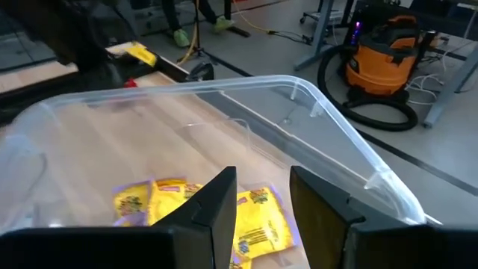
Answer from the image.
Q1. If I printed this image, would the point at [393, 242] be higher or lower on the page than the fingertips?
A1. lower

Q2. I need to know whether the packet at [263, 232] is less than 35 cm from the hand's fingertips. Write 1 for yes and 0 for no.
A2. 1

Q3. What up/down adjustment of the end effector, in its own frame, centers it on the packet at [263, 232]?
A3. 14.1 cm down

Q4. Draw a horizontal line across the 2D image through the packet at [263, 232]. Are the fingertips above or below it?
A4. above

